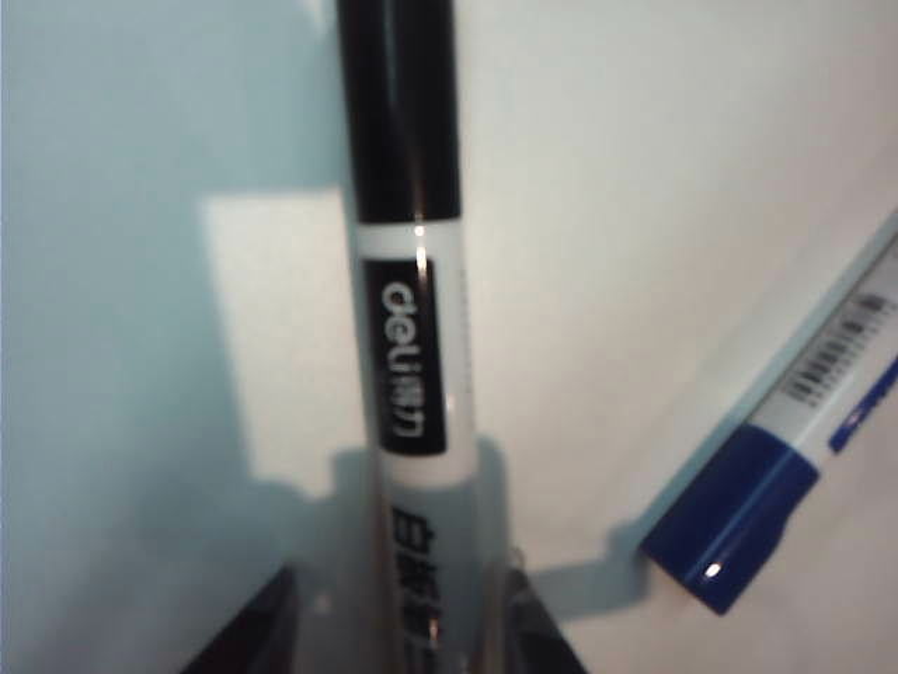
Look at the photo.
### Give the along-axis distance from the fingertip plane to the blue marker at x=758, y=492. I need it in centimeters.
2.1 centimetres.

### Could you work out how far sideways the hand needs to shift to line up with the black marker at x=409, y=281? I need it in centimeters.
0.2 centimetres to the right.

### the move, not forward, that aims the claw at the blue marker at x=758, y=492? I need it in centimeters.
6.1 centimetres to the right; 0.1 centimetres up.

